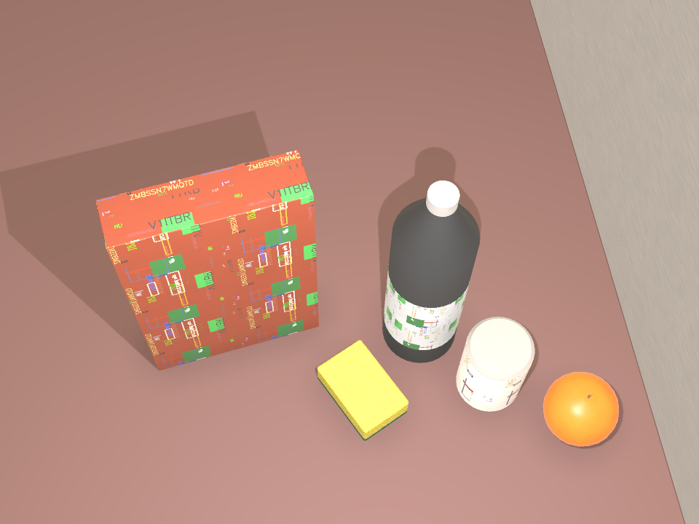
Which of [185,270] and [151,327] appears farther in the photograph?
[151,327]

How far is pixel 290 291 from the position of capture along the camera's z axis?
109.1 centimetres

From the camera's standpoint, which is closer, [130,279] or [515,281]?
[130,279]

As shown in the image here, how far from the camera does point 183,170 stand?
129.8cm

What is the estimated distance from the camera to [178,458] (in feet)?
3.681

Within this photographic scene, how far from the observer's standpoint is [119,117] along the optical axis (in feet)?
4.382

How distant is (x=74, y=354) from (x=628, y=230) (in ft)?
3.469

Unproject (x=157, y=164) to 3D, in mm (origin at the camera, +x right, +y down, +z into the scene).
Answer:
(-251, -128, 1302)

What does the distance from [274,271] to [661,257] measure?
0.875 metres

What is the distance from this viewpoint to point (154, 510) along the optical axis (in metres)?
1.095

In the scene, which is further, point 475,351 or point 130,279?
point 475,351

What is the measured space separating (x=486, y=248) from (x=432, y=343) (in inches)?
7.11

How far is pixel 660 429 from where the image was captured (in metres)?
1.771

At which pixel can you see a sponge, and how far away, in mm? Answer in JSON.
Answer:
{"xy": [362, 390], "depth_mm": 1127}

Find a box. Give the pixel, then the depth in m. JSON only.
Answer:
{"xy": [217, 257], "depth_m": 0.976}

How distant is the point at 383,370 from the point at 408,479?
12.6 cm

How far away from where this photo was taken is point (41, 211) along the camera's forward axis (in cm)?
126.7

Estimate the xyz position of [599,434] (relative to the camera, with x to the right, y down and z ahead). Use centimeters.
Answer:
(27.2, 18.8, 108.3)

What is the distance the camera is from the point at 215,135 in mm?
1324
